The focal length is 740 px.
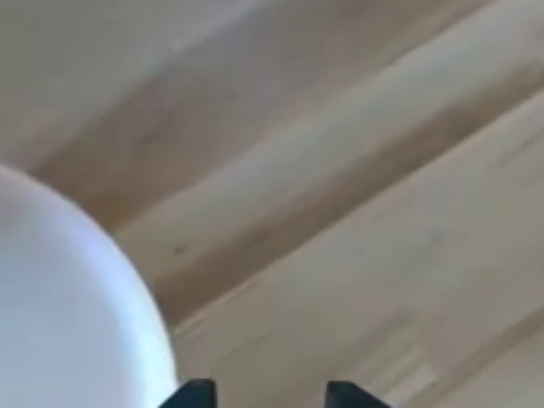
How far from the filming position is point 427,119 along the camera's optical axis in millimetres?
314

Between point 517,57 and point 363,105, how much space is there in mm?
76

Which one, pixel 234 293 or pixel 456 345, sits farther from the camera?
pixel 456 345

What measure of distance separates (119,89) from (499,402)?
0.22 meters

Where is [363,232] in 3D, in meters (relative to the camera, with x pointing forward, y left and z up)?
(0.307, -0.037, -0.012)

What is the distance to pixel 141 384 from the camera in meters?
0.27

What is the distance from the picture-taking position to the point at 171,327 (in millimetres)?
279

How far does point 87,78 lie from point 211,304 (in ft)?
0.32

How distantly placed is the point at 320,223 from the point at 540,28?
5.05 inches

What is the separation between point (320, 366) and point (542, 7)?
0.18 meters

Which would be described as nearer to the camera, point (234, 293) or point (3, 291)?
point (3, 291)

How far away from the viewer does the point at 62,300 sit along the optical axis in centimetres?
26.1

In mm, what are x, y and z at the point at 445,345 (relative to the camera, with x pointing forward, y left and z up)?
(328, -76, -63)

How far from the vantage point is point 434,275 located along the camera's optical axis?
32.2 centimetres

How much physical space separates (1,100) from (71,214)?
0.04 metres

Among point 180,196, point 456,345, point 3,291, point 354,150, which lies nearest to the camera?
point 3,291

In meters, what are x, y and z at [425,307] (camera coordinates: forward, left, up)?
(0.322, -0.066, -0.045)

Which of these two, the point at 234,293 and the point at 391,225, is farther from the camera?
the point at 391,225

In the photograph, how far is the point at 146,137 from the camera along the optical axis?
10.61 inches

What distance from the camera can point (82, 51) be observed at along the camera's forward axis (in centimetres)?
25.9

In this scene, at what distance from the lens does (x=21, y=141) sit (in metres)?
0.25

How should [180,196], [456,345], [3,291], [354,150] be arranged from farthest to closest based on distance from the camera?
[456,345] > [354,150] > [180,196] > [3,291]

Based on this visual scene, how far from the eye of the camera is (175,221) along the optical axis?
10.87 inches
